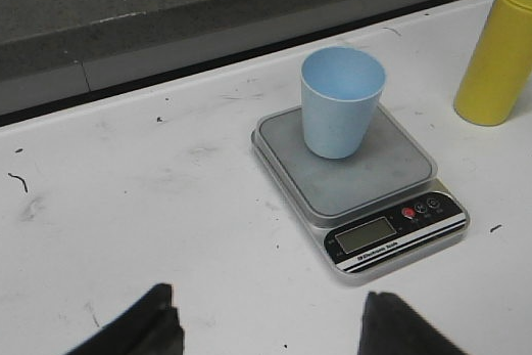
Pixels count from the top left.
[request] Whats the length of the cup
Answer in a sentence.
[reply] Along its longest axis, the cup measures 99 mm.
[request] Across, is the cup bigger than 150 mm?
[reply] no
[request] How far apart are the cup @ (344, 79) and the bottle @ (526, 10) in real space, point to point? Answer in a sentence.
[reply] The real-world distance between the cup @ (344, 79) and the bottle @ (526, 10) is approximately 179 mm.
